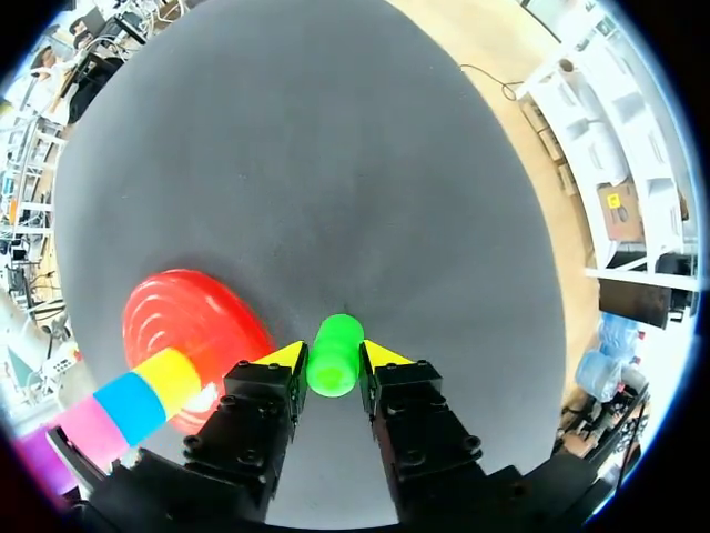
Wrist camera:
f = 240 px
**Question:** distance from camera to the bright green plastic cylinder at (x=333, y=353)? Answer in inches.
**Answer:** Around 4.0 in.

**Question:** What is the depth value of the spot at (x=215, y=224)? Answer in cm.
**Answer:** Around 16.2 cm.

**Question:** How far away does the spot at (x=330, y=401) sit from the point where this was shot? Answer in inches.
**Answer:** Around 6.5 in.

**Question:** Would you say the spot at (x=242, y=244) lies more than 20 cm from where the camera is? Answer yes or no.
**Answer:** No.

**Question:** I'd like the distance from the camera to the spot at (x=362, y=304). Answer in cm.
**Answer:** Around 16.0 cm.

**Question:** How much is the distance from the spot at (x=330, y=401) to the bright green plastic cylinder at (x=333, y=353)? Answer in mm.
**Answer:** Around 95 mm.

